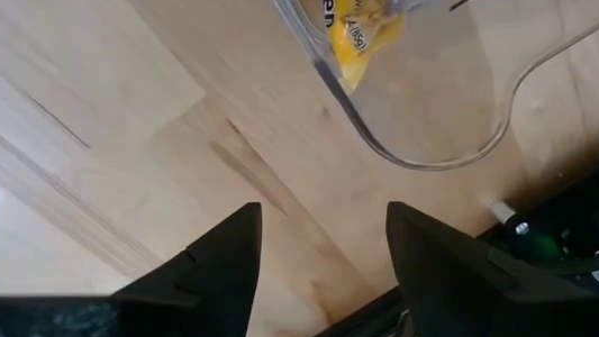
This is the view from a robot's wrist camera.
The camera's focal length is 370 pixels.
From the viewpoint of this photo, point [523, 318] is 6 centimetres away.
The straight-line distance between point [416, 61] and point [363, 228] is 12 centimetres.
Measured from the camera, point [507, 234] is 27 centimetres away.
Along the camera's viewing axis, point [363, 228] is 26 centimetres out.
